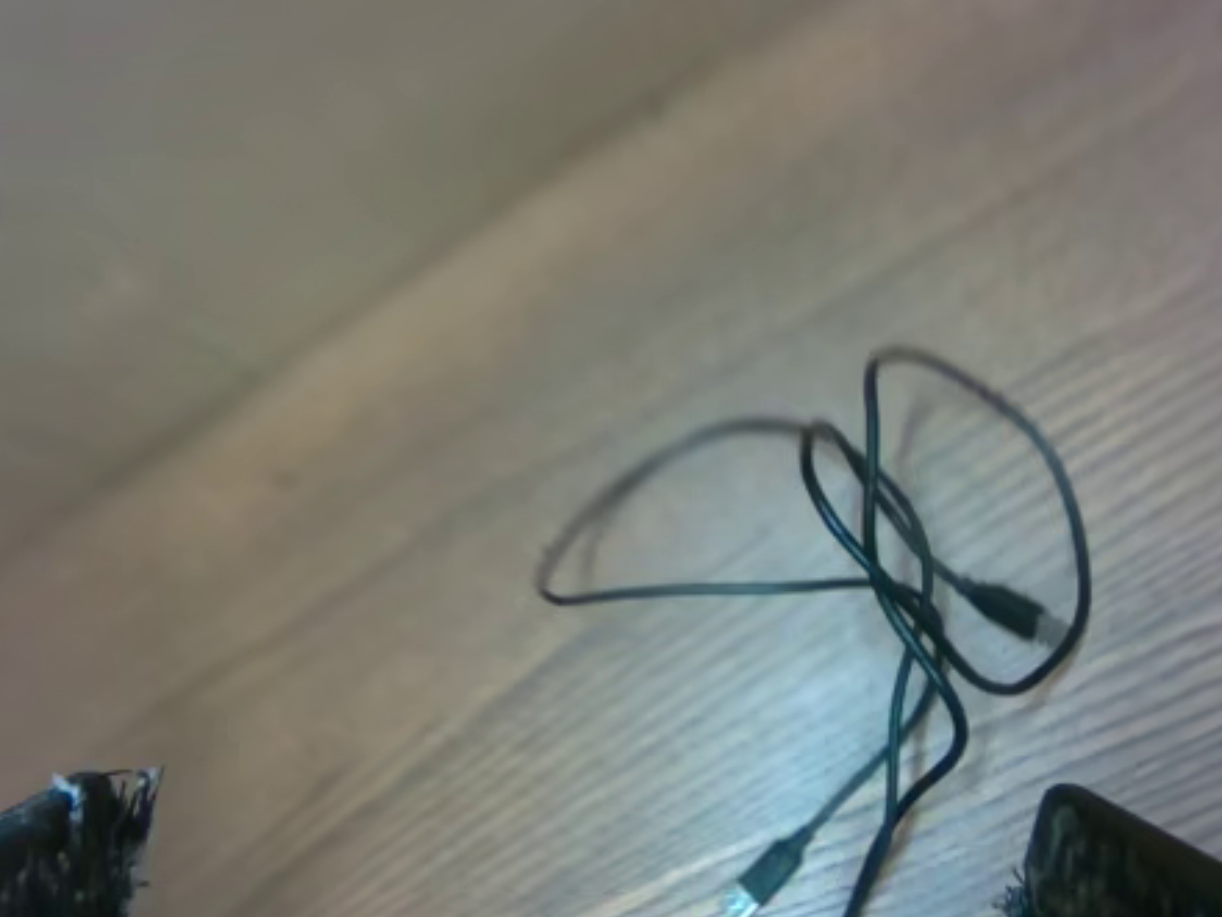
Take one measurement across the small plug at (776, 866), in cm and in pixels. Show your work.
True size ≈ 4.9 cm
Edges: (727, 915), (806, 837)
Size in the image = sqrt((806 - 727)^2 + (915 - 837)^2) = 111 px
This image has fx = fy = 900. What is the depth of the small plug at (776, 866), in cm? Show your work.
Distance from the camera = focal length * true size / size in the image = 900 * 4.9 / 111 = 39.7 cm
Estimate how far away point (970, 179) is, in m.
0.447
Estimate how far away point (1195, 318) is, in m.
0.392
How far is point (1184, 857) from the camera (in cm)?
7.4
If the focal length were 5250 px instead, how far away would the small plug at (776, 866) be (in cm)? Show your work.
Distance from the camera = focal length * true size / size in the image = 5250 * 4.9 / 111 = 231.8 cm
